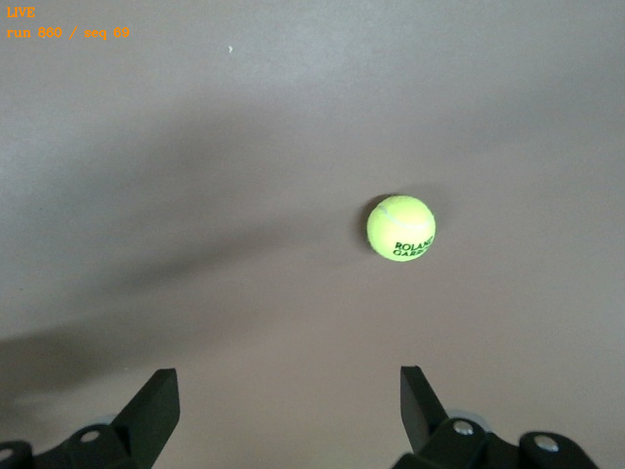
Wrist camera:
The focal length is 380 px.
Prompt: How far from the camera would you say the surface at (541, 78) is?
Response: 0.382 m

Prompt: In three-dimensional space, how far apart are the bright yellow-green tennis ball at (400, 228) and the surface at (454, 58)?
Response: 0.174 m

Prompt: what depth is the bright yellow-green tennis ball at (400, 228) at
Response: 0.358 m

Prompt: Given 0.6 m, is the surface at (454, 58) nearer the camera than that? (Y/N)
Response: Y

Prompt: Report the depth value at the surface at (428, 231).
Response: 0.365 m

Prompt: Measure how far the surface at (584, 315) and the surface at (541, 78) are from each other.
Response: 0.326 m

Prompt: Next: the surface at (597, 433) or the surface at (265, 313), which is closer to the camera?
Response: The surface at (265, 313)

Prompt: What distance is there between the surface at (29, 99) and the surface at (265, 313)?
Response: 0.305 m

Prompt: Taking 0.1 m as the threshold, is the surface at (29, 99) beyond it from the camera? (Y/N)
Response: Y

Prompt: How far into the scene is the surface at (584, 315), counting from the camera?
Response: 0.509 m

